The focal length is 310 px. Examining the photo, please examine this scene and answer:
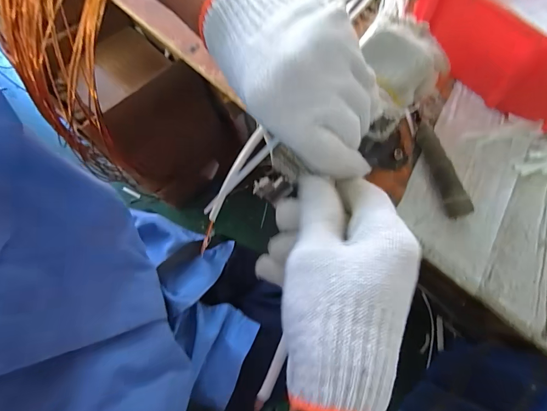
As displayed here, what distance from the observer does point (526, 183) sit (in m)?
0.37

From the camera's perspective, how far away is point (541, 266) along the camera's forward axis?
340 mm

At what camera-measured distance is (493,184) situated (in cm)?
37.7

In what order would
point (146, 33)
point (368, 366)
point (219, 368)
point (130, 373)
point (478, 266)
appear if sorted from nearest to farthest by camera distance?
point (368, 366)
point (130, 373)
point (478, 266)
point (219, 368)
point (146, 33)

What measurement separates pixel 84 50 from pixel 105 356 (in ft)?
2.02

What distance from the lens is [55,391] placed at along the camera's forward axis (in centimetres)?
26.1

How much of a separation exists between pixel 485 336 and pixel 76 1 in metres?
1.24

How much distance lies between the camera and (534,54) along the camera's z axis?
33.5 centimetres

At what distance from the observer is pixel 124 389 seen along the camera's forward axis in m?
0.30

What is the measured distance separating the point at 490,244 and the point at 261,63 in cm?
34.2

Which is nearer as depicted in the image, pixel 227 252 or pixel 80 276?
pixel 80 276

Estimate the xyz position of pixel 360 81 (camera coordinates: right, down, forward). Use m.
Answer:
(0.059, -0.083, 0.205)

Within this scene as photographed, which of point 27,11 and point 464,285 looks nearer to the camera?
point 464,285

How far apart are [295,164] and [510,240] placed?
0.928 feet

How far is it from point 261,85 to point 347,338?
14.1 centimetres

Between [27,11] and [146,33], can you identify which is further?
[146,33]

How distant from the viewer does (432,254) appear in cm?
35.8

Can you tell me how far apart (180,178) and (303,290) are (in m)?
1.07

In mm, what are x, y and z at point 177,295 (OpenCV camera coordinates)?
(-123, 117, 424)

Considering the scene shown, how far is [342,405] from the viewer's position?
139 mm

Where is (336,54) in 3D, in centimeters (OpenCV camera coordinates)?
(3.8, -9.0, 18.4)

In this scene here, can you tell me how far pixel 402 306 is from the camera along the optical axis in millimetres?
156

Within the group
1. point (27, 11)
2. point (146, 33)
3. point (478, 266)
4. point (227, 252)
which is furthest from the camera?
point (146, 33)
